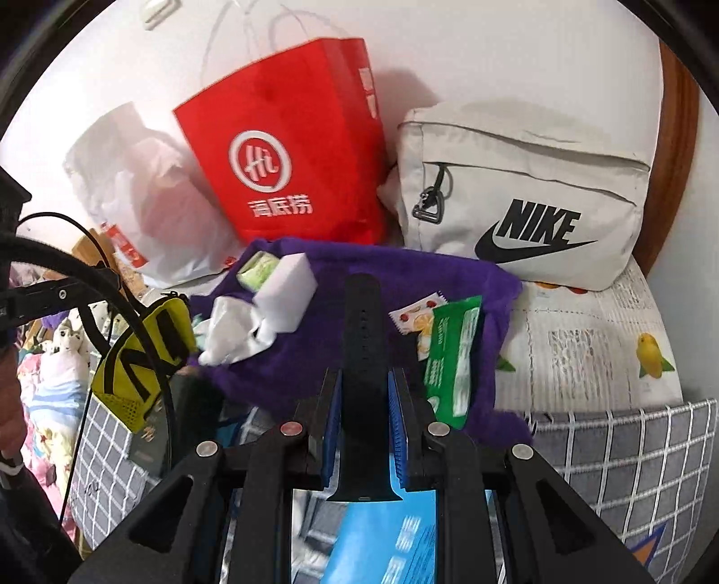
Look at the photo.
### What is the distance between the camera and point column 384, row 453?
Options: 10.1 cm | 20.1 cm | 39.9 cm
10.1 cm

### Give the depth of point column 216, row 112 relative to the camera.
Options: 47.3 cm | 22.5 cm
22.5 cm

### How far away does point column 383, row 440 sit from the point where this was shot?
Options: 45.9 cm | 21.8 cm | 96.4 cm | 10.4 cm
10.4 cm

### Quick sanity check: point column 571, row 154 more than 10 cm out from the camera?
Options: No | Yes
Yes

